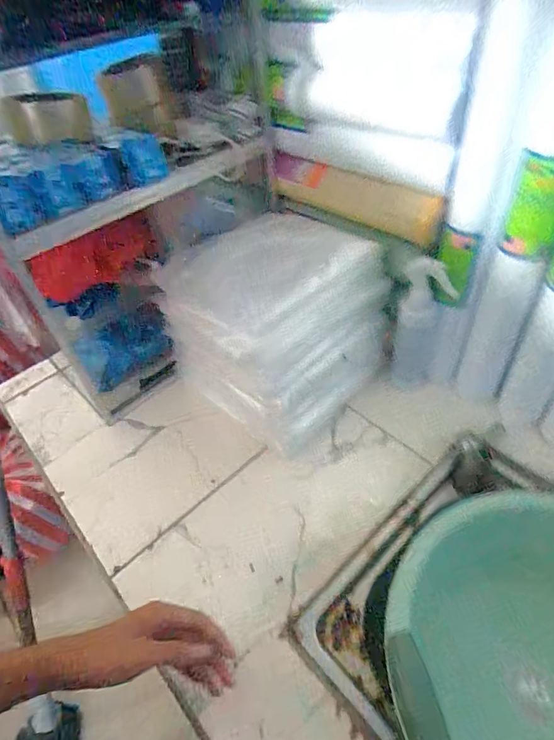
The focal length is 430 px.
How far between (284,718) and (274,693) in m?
0.022

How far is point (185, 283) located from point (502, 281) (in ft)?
1.440

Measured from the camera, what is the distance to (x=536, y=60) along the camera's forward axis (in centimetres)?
38.9

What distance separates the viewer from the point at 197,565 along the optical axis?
0.523 meters

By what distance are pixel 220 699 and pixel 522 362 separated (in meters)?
0.533

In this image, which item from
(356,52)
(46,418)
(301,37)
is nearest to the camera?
(301,37)

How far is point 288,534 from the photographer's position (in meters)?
0.548

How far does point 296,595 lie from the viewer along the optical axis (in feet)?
1.626

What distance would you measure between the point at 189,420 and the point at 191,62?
0.591m

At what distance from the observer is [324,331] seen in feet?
1.852

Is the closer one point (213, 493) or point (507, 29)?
point (507, 29)

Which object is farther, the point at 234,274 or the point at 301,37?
the point at 234,274

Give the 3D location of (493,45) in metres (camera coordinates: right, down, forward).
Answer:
(0.195, -0.293, 0.389)

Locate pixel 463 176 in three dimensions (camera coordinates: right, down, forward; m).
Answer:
(0.213, -0.222, 0.493)

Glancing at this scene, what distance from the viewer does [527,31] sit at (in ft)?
1.223

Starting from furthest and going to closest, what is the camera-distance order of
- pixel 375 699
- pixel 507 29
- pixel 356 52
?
pixel 356 52 > pixel 375 699 > pixel 507 29

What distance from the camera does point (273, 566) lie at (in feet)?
1.718

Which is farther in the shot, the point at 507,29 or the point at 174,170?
the point at 174,170

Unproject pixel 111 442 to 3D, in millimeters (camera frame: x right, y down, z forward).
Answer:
(-259, 114, 674)

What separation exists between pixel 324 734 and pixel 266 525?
0.216 metres

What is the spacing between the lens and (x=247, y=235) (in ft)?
2.121

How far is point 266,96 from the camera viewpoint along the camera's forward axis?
57.6 centimetres

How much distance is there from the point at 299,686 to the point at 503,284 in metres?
0.502
